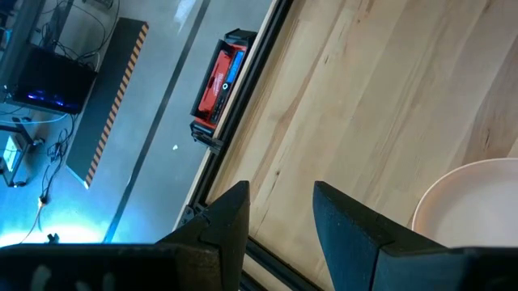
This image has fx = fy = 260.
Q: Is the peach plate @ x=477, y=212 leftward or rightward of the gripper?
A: right
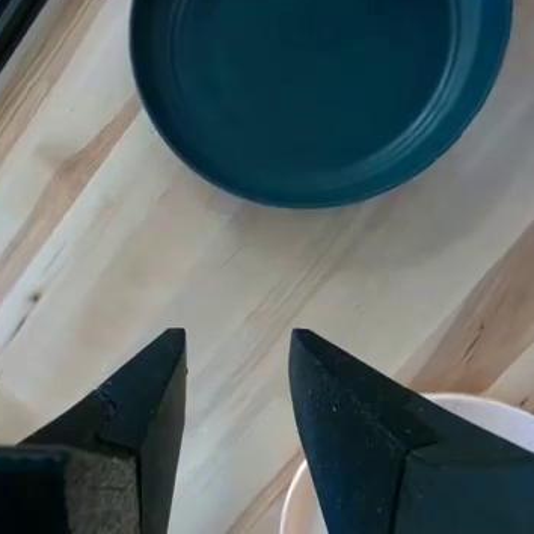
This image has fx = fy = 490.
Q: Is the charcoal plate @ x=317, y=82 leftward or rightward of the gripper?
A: right
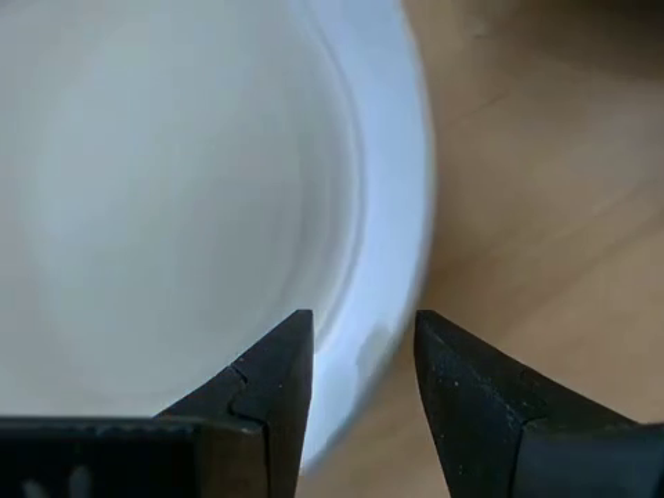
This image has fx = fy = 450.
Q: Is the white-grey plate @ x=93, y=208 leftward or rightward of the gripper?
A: left
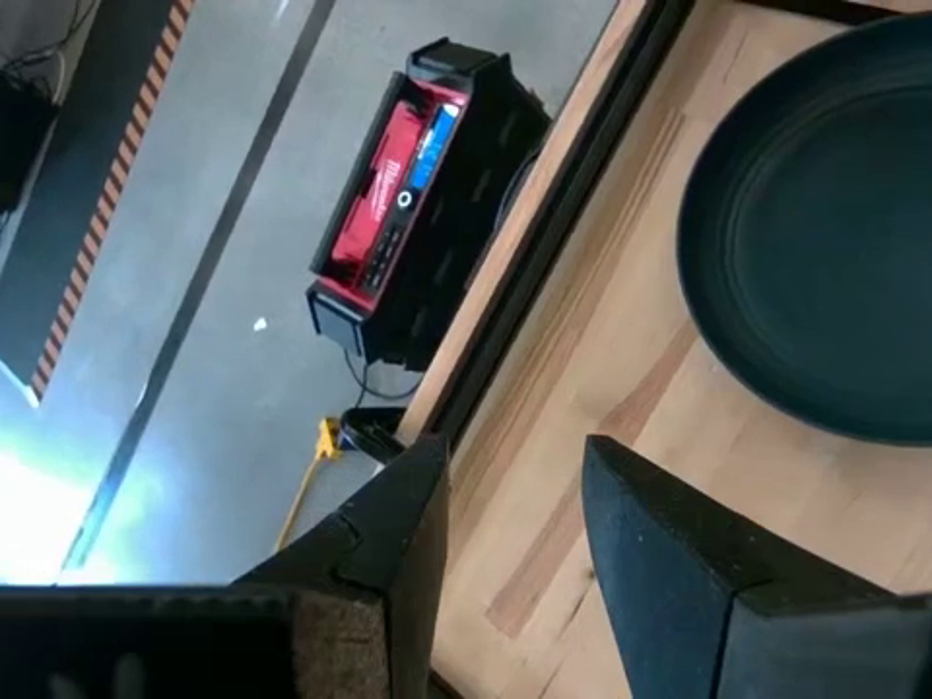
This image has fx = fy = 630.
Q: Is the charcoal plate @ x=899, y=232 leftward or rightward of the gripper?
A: right
